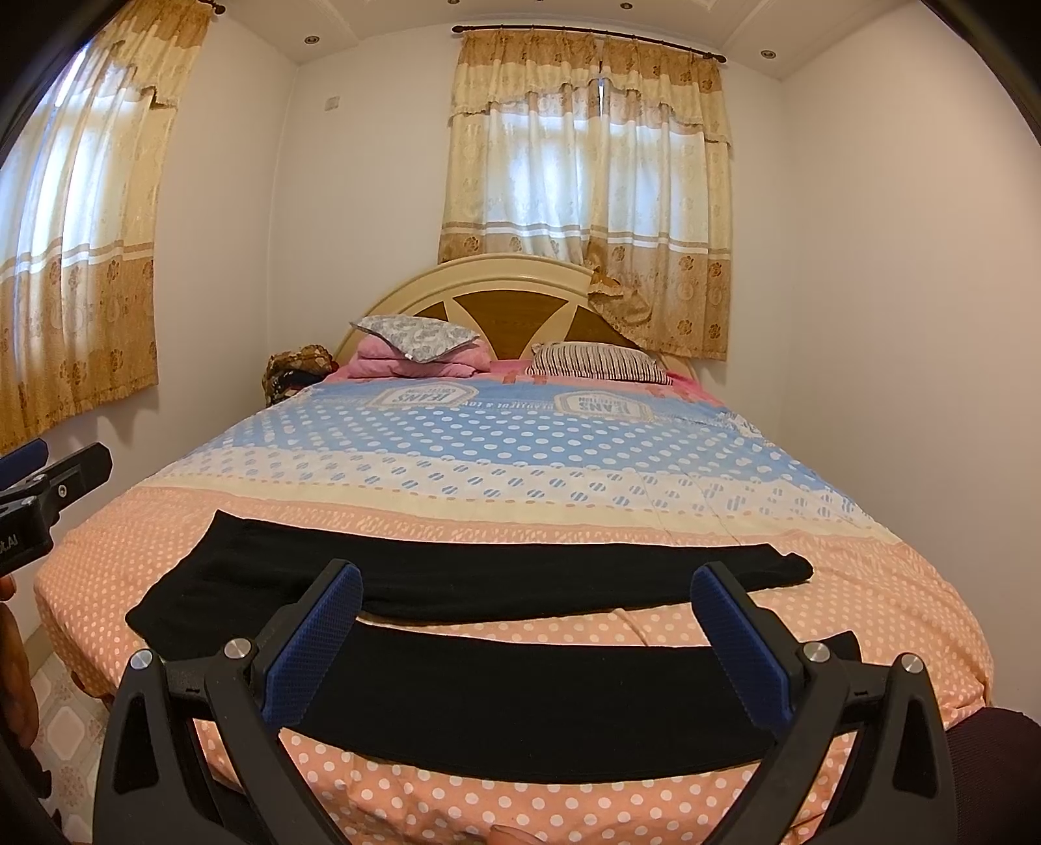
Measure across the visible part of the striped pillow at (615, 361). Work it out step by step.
Actual span: about 55.8 cm
Endpoints: (533, 356), (660, 365)
Apparent span = sqrt((660 - 533)^2 + (365 - 356)^2) = 127 px
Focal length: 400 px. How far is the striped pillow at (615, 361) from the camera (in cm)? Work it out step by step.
Distance = focal length * actual span / apparent span = 400 * 55.8 / 127 = 175.7 cm
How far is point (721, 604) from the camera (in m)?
0.093
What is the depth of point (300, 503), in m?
0.590
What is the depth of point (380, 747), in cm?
23.2
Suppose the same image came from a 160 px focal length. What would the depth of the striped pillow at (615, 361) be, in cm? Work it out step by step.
Distance = focal length * actual span / apparent span = 160 * 55.8 / 127 = 70.3 cm
